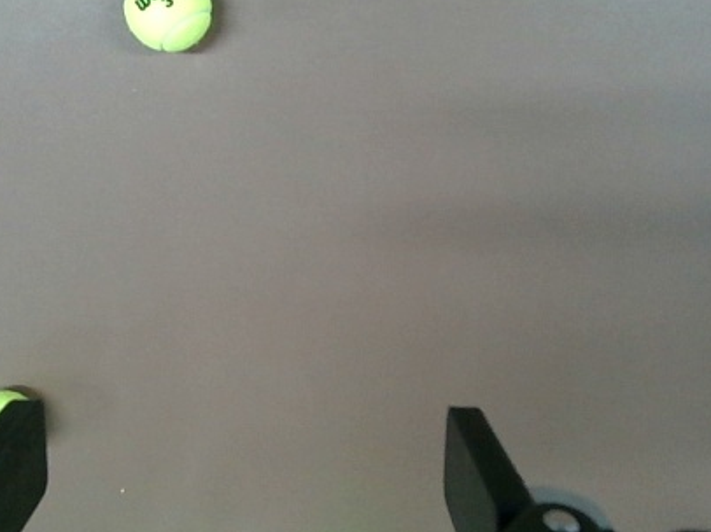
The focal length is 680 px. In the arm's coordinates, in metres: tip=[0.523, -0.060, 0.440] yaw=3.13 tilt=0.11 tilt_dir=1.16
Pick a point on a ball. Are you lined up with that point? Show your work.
Ball: pixel (168, 9)
Where the gripper would land: (298, 166)
Gap right in the picture ≈ -0.093 m
Gap up in the picture ≈ 0.131 m
Picture right, in the arm's axes = (cos(yaw), sin(yaw)) = (cos(3.13), sin(3.13)) = (-1.000, 0.012)
Picture up, in the arm's axes = (-sin(yaw), cos(yaw)) = (-0.012, -1.000)
Move = gap right × picture right + gap up × picture up = -0.093 × (-1.000, 0.012) + 0.131 × (-0.012, -1.000) = (0.091, -0.132) m
Goal = tip + move = (0.523, -0.060) + (0.091, -0.132) = (0.614, -0.192) m
Distance to move = √(0.091² + (-0.132)²) = 0.160 m
Lined up (within 0.02 m)? 0.160 ≥ 0.02, so no
